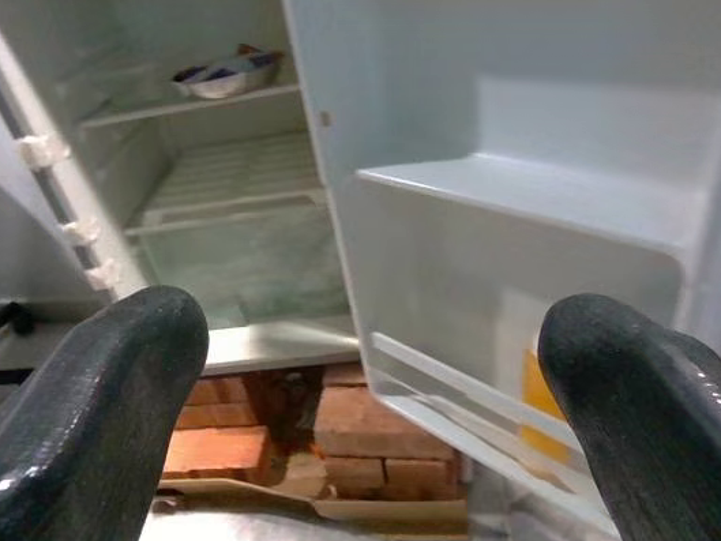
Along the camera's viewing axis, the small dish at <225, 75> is 72.6 centimeters out.
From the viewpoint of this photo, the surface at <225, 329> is 95.0 centimeters away.
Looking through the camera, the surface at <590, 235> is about 42.4 centimeters away.
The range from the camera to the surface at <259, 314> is 94.3 centimeters.
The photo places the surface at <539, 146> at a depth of 44.4 centimeters.
